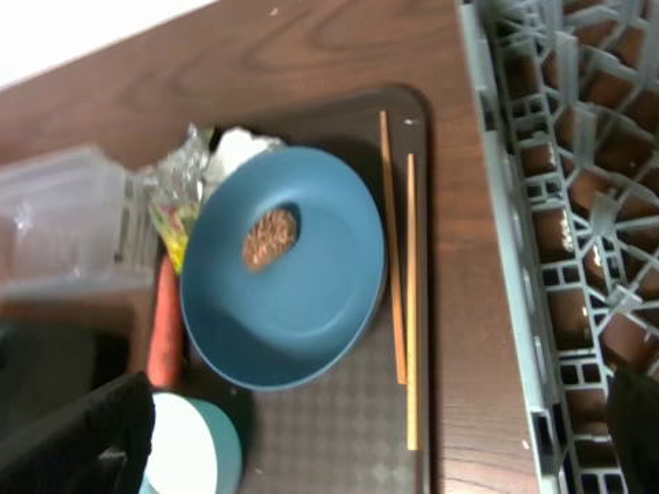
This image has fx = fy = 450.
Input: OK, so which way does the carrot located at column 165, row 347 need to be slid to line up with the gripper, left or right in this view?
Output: right
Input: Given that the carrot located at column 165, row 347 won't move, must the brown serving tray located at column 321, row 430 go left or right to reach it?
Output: left
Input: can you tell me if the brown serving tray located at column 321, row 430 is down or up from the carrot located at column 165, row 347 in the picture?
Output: down
